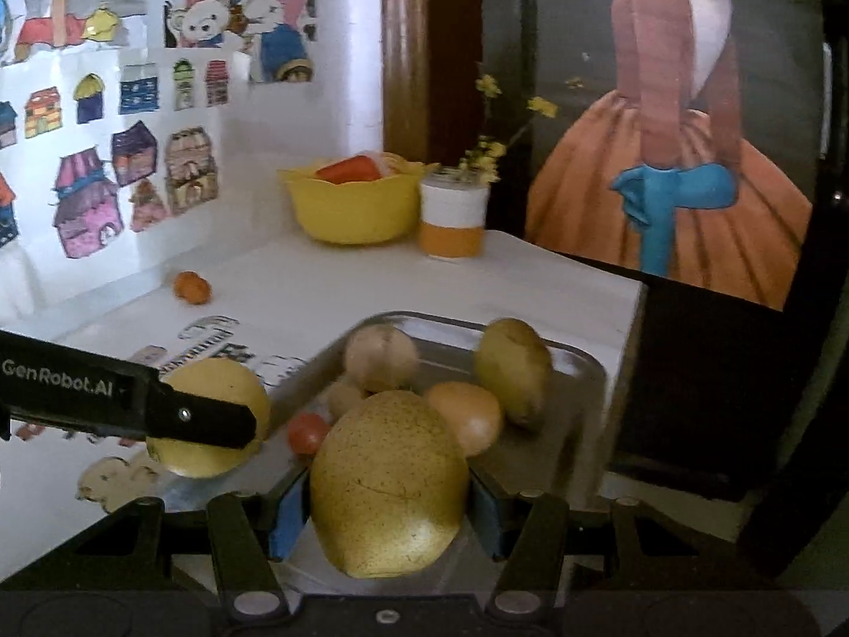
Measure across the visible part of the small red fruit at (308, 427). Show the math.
Real size ≈ 2.7 cm
Edge pixels: (294, 453), (316, 414)
Size in pixels = √((316 − 294)² + (453 − 414)²) = 45 px
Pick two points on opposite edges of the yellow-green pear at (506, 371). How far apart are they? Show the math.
Real size ≈ 5.3 cm
Edge pixels: (472, 364), (551, 380)
Size in pixels = √((551 − 472)² + (380 − 364)²) = 81 px
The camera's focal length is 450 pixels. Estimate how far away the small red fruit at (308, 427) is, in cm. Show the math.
Distance = focal length × real size ÷ size in pixels = 450 × 2.7 ÷ 45 = 27.0 cm
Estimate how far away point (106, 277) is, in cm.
41.0
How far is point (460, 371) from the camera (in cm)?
33.3
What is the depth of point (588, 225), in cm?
77.7
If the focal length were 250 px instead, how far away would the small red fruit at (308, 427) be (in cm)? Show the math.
Distance = focal length × real size ÷ size in pixels = 250 × 2.7 ÷ 45 = 15.0 cm
